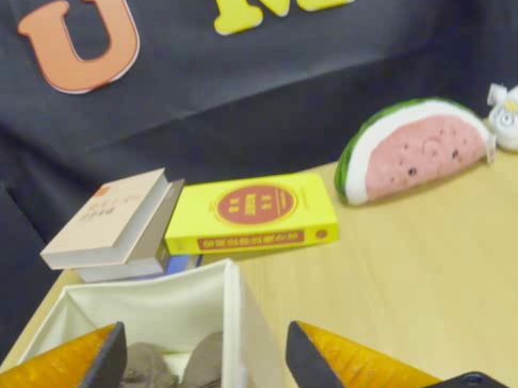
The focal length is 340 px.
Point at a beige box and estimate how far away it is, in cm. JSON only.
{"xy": [174, 308], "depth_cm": 31.5}
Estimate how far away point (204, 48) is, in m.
0.77
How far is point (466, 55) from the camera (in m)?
0.68
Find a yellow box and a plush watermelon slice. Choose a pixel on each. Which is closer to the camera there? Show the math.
Yellow box: at (259, 212), depth ≈ 55.2 cm
Plush watermelon slice: at (424, 138), depth ≈ 49.1 cm
Depths: 49.1 < 55.2
Answer: plush watermelon slice
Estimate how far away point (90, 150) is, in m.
0.89
